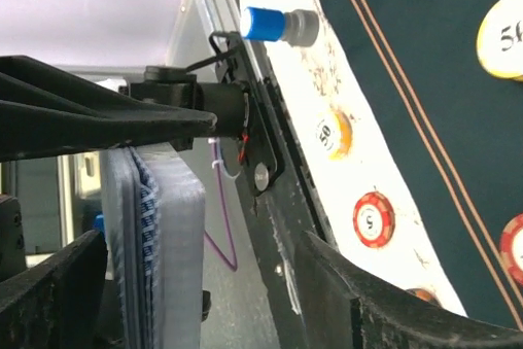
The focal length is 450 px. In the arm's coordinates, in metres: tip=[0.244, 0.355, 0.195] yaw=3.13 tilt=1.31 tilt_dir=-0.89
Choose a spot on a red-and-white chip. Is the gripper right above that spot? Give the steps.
Red-and-white chip: pixel (374, 211)
Spot straight below the gripper: (202, 239)
Gap right in the image ≈ -0.119 m (as if seen from straight overhead; perspective puts the point's pixel right of the landing spot)
Gap up in the image ≈ -0.008 m (as if seen from straight overhead; perspective puts the point's pixel above the landing spot)
Image right, in the arm's axes = (cos(yaw), sin(yaw)) = (cos(3.13), sin(3.13)) = (-1.000, 0.012)
Image up, in the arm's axes = (-sin(yaw), cos(yaw)) = (-0.012, -1.000)
Move = gap right × image right + gap up × image up = -0.119 × (-1.000, 0.012) + (-0.008) × (-0.012, -1.000) = (0.119, 0.007) m
New position = tip + move = (0.244, 0.355) + (0.119, 0.007) = (0.363, 0.362) m
Distance to move = √(0.119² + 0.007²) = 0.119 m
Lined up (within 0.02 m)? 0.119 ≥ 0.02, so no
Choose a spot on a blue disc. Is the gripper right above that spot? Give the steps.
Blue disc: pixel (262, 21)
Spot straight below the gripper: (202, 239)
Gap right in the image ≈ -0.192 m (as if seen from straight overhead; perspective puts the point's pixel right of the landing spot)
Gap up in the image ≈ 0.146 m
Image right, in the arm's axes = (cos(yaw), sin(yaw)) = (cos(3.13), sin(3.13)) = (-1.000, 0.012)
Image up, in the arm's axes = (-sin(yaw), cos(yaw)) = (-0.012, -1.000)
Move = gap right × image right + gap up × image up = -0.192 × (-1.000, 0.012) + 0.146 × (-0.012, -1.000) = (0.190, -0.148) m
New position = tip + move = (0.244, 0.355) + (0.190, -0.148) = (0.434, 0.207) m
Distance to move = √(0.190² + (-0.148)²) = 0.241 m
Lined up (within 0.02 m)? 0.241 ≥ 0.02, so no
